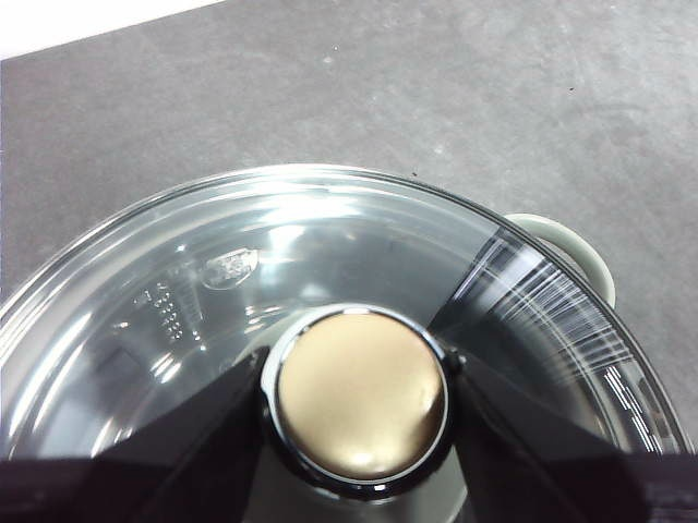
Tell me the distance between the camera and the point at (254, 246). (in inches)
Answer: Approximately 8.4 inches.
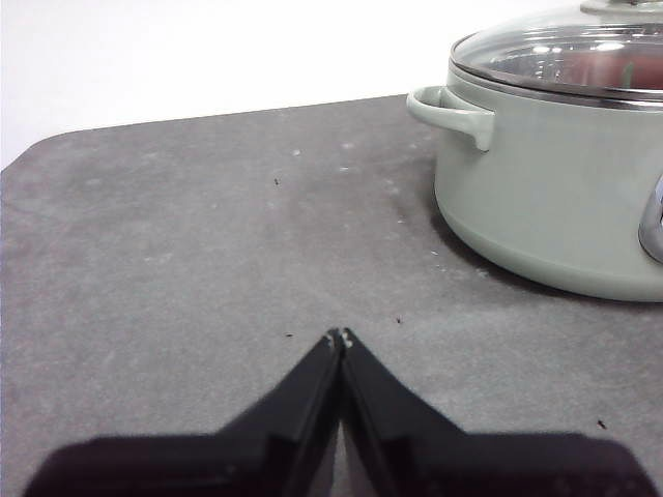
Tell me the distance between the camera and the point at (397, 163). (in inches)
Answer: Approximately 21.1 inches.
